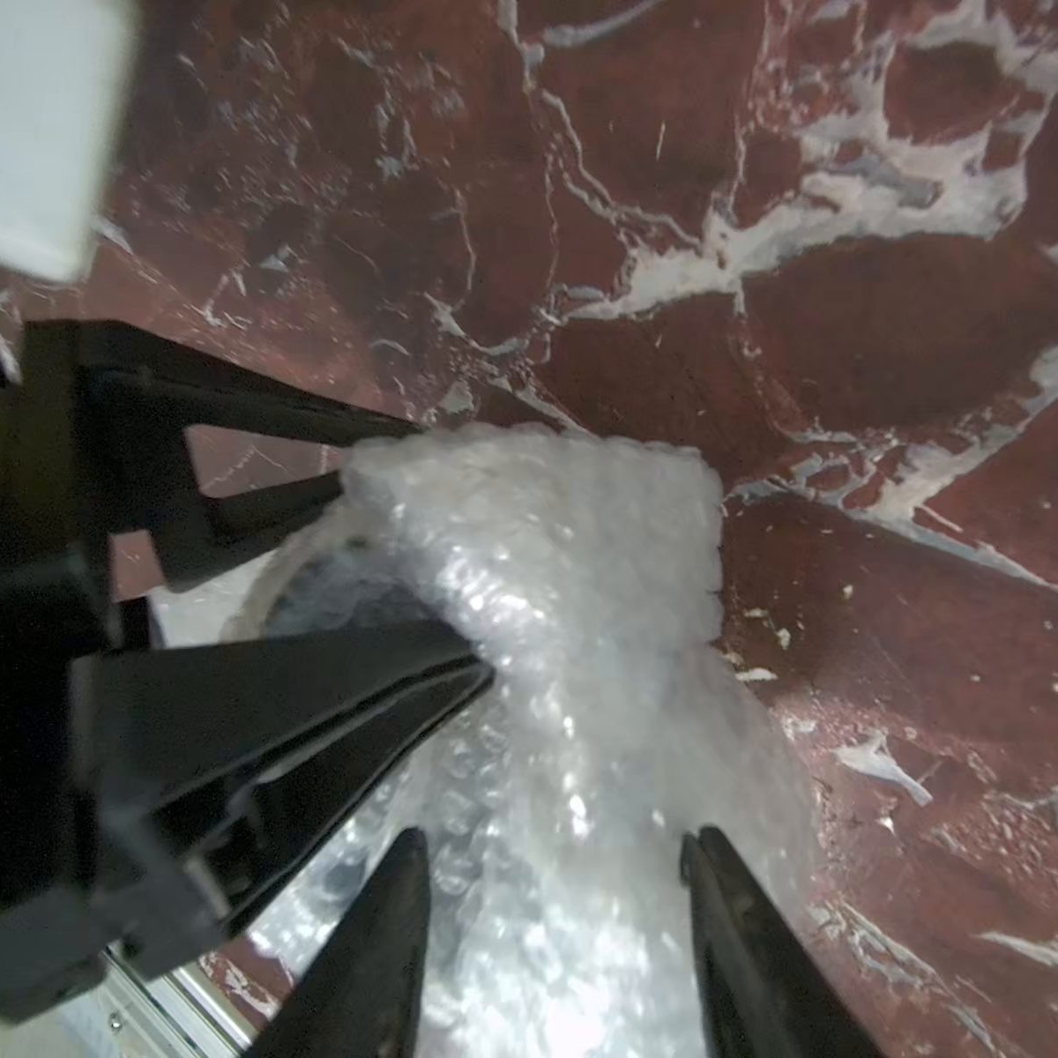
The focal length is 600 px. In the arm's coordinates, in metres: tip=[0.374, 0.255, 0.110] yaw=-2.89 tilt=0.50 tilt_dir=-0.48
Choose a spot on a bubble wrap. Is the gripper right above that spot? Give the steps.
Bubble wrap: at (548, 538)
Going straight down, the gripper lands at: (572, 837)
Offset right in the image ≈ -0.010 m
Offset up in the image ≈ 0.045 m
Image right, in the arm's axes = (cos(yaw), sin(yaw)) = (cos(-2.89), sin(-2.89)) = (-0.969, -0.249)
Image up, in the arm's axes = (-sin(yaw), cos(yaw)) = (0.249, -0.969)
Move = offset right × image right + offset up × image up = -0.010 × (-0.969, -0.249) + 0.045 × (0.249, -0.969) = (0.021, -0.041) m
Goal = tip + move = (0.374, 0.255) + (0.021, -0.041) = (0.395, 0.214) m
Length of the move = √(0.021² + (-0.041)²) = 0.046 m
Lined up (within 0.02 m)? 0.046 ≥ 0.02, so no
